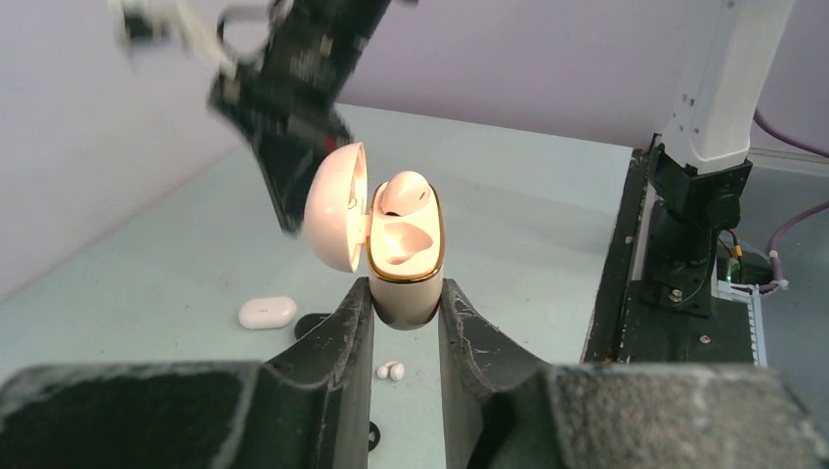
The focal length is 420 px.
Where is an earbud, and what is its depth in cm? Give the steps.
Pixel: (407, 192)
Opposite edges: (380, 206), (427, 182)
Size in pixels = sqrt((427 - 380)^2 + (206 - 182)^2) = 53 px
Actual size: about 1.7 cm
Depth = focal length * actual size / size in pixels = 420 * 1.7 / 53 = 13.5 cm
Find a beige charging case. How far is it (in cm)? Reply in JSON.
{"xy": [346, 225], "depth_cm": 10.8}
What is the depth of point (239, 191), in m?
0.717
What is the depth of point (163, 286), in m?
0.556
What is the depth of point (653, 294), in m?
0.471
